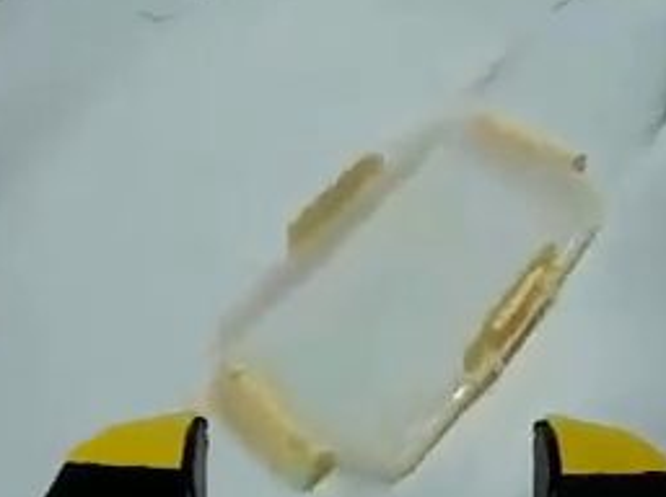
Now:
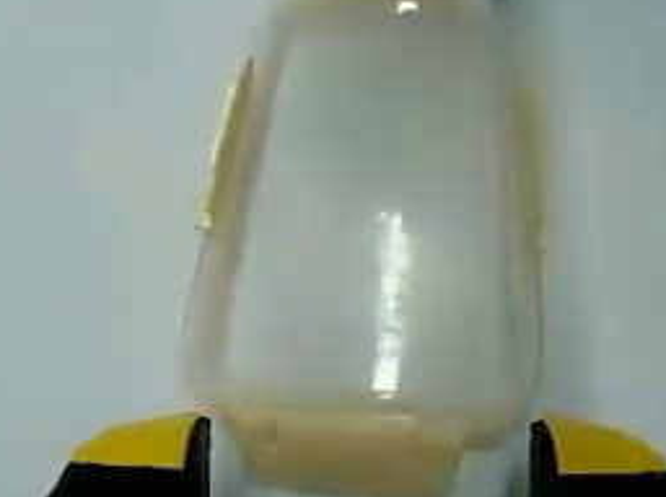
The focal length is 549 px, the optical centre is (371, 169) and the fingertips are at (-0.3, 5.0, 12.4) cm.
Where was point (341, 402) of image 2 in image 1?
[281, 395]
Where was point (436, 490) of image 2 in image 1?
[299, 481]
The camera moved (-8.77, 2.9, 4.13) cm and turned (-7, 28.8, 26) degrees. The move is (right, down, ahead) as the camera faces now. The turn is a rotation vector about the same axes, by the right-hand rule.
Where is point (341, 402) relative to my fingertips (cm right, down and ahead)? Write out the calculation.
Match in image 1: (281, 395)
Lens distortion: large, but it mostly cancels out here
Corrected for the turn = (281, 395) rotated by (7, -28.8, -26) degrees = (89, 439)
Shift in x = 89 - 341 = -252 px
Pixels from centre = 89 - 371 = -282 px
Depth = (focal length * move right - pixels from centre * move ahead) / shift = (549 * (-8.77) - (-282) * 4.13) / (-252) = (-4814.73 - (-1164.66)) / (-252) = -3650.07 / (-252) = 14.5 cm
Right of the camera ~ -0.8 cm
Down from the camera ~ 6.6 cm
Offset = (right, down, depth) - fingertips = (-0.8, 6.6, 14.5) - (-0.3, 5.0, 12.4) = (-0.5, 1.6, 2.1) cm
Between the fingers? no
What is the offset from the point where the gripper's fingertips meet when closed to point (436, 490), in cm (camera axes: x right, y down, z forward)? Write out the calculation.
Match in image 1: (299, 481)
Lens distortion: large, but it mostly cancels out here
Corrected for the turn = (299, 481) rotated by (7, -28.8, -26) degrees = (154, 498)
Shift in x = 154 - 436 = -282 px
Pixels from centre = 154 - 371 = -217 px
Depth = (focal length * move right - pixels from centre * move ahead) / shift = (549 * (-8.77) - (-217) * 4.13) / (-282) = (-4814.73 - (-896.21)) / (-282) = -3918.52 / (-282) = 13.9 cm
Right of the camera ~ 1.9 cm
Down from the camera ~ 9.3 cm
Offset = (right, down, depth) - fingertips = (1.9, 9.3, 13.9) - (-0.3, 5.0, 12.4) = (2.2, 4.3, 1.5) cm
Between the fingers? no
